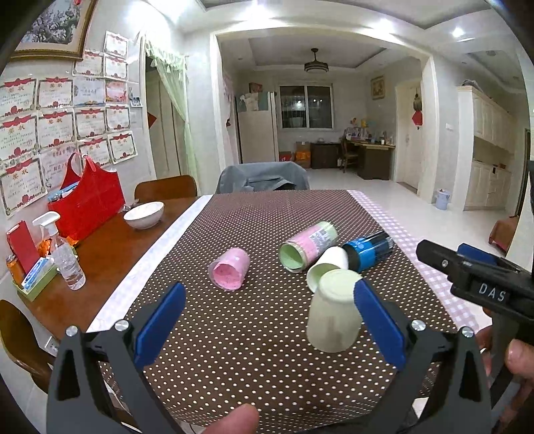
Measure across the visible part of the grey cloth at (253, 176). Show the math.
Physical span ≈ 49.3 cm
Edge pixels: (219, 178), (307, 175)
Span in the image = sqrt((307 - 219)^2 + (178 - 175)^2) = 88 px
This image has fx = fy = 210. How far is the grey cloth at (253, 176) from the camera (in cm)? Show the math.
Depth = focal length * physical span / span in the image = 210 * 49.3 / 88 = 117.6 cm
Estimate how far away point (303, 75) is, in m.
3.951
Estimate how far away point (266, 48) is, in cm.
270.0
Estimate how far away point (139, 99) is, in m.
1.163
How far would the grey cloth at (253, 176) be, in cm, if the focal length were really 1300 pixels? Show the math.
Depth = focal length * physical span / span in the image = 1300 * 49.3 / 88 = 728.3 cm
